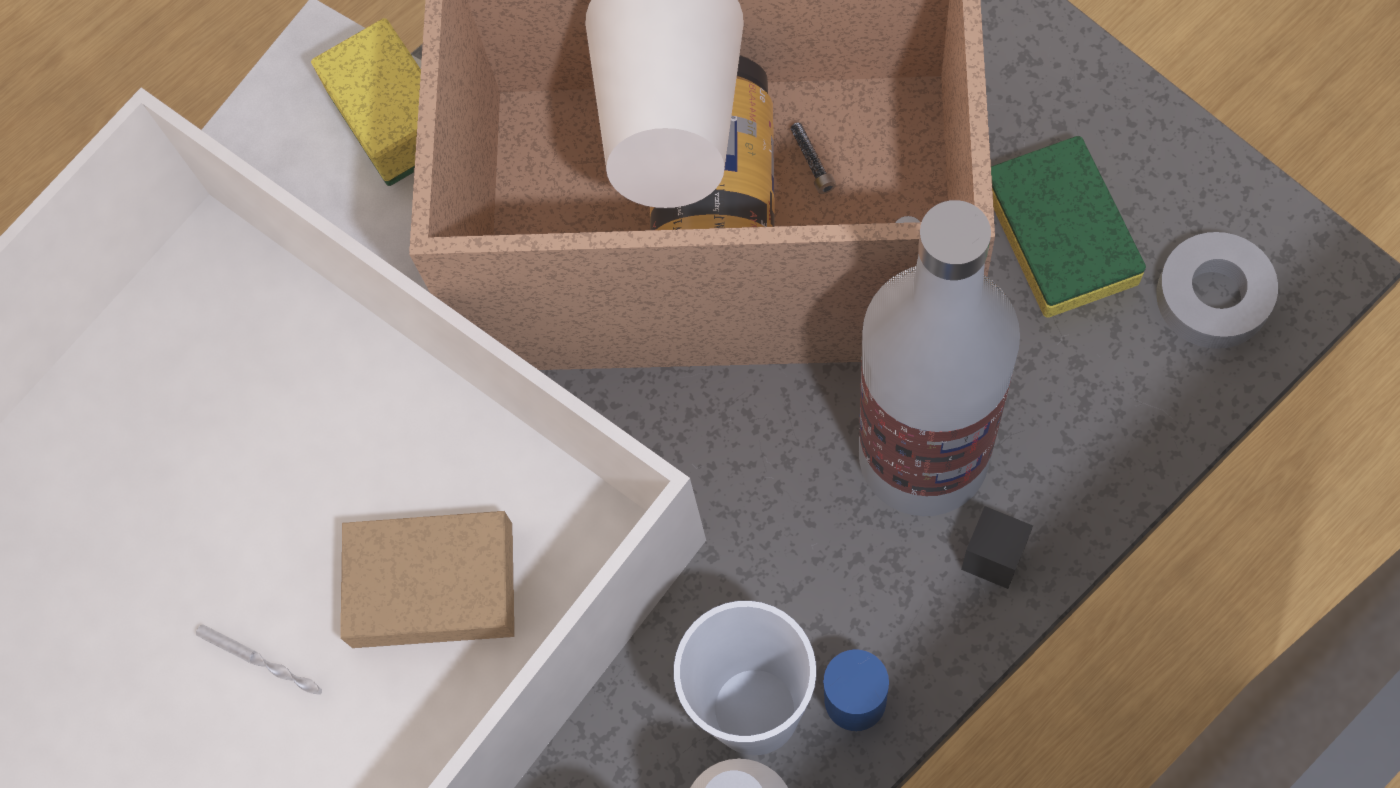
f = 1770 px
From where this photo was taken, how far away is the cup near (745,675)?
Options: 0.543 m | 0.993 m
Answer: 0.993 m
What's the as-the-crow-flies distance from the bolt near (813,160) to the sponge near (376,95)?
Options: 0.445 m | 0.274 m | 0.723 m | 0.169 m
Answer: 0.274 m
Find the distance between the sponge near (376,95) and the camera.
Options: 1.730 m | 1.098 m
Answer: 1.098 m
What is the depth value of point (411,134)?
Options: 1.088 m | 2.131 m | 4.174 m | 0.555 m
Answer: 1.088 m
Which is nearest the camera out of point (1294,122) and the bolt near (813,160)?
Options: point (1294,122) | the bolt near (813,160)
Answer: the bolt near (813,160)
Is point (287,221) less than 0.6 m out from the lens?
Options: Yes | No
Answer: No
